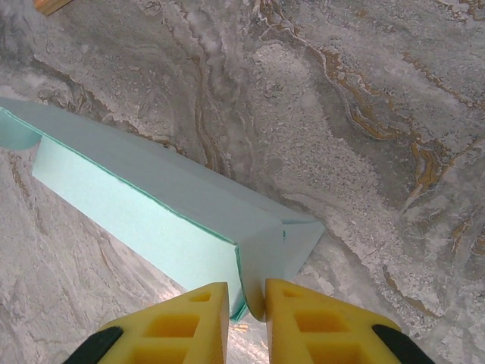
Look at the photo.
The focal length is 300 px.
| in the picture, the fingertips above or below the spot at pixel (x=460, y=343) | above |
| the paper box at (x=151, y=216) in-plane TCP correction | 1.6 in to the left and 0.1 in up |
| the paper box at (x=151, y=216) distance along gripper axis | 1.7 in |
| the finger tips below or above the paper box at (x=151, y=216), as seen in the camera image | below |
